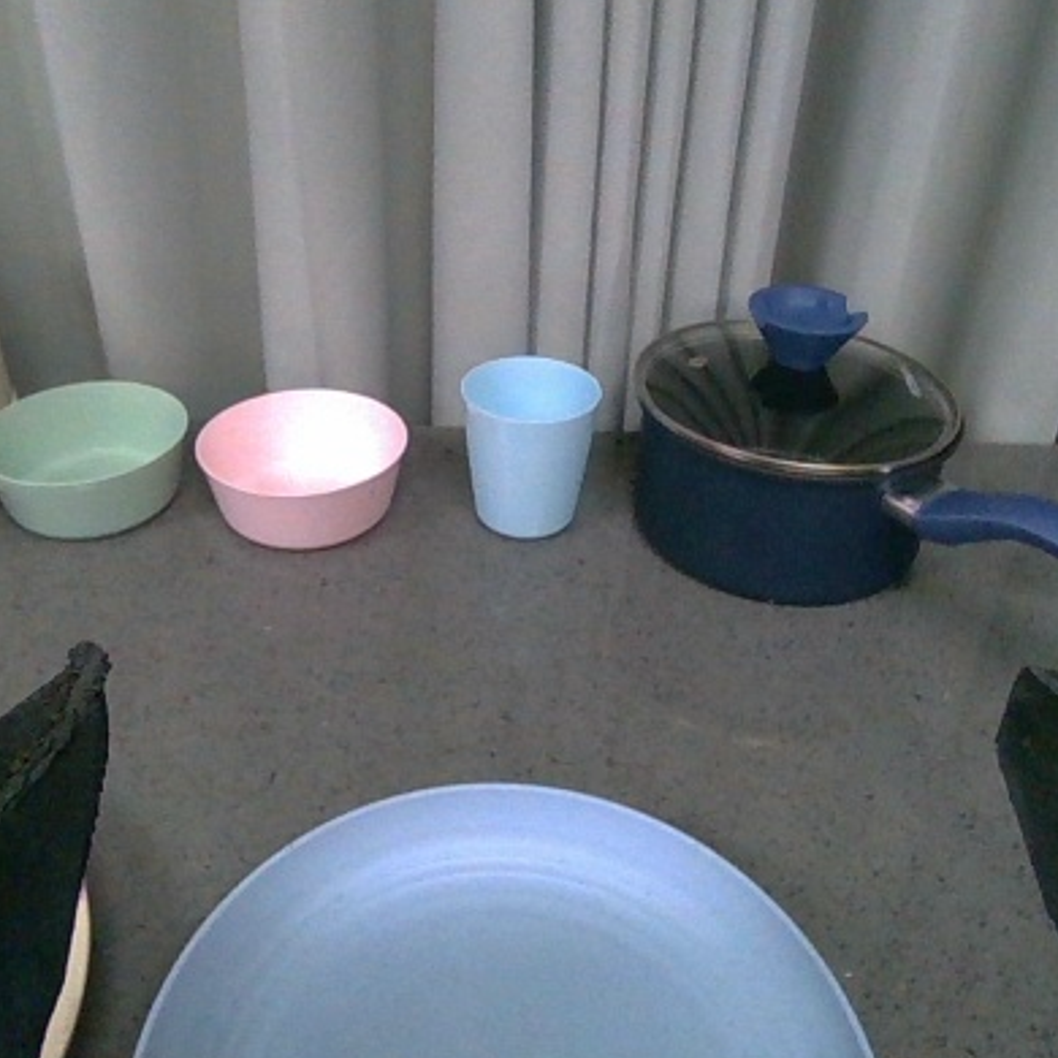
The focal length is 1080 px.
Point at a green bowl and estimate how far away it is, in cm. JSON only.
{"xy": [80, 457], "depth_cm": 65.2}
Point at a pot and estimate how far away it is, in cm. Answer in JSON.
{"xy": [801, 440], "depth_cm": 52.2}
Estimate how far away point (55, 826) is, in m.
0.087
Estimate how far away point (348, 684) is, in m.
0.498
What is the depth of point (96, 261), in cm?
65.1
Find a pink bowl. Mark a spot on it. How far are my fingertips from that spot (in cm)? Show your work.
Where the fingertips would meet: at (541, 698), depth ≈ 10.0 cm
Pink bowl: at (302, 462), depth ≈ 64.4 cm
Ahead = object depth − fingertip depth = 64.4 − 10.0 = 54.4 cm
Right of the fingertips ≈ -10.0 cm
Down from the fingertips ≈ -1.8 cm
Straight-line distance = √(ahead² + right² + down²) = √(54.4² + (-10.0)² + (-1.8)²) = 55.3 cm
